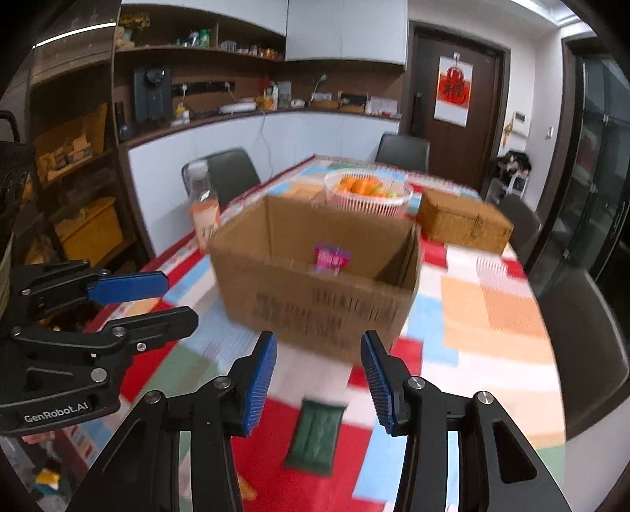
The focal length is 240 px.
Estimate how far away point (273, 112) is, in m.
1.506
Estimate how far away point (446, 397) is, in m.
0.072
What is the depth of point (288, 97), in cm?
195.9
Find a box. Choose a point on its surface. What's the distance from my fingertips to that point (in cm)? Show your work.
Where the fingertips would meet: at (320, 338), depth ≈ 12.9 cm
Box: at (272, 286), depth ≈ 25.7 cm
Forward = object depth − fingertip depth = 25.7 − 12.9 = 12.8 cm
Right of the fingertips ≈ -5.0 cm
Down from the fingertips ≈ -2.0 cm
Straight-line distance = √(forward² + right² + down²) = √(12.8² + (-5.0)² + (-2.0)²) = 13.9 cm
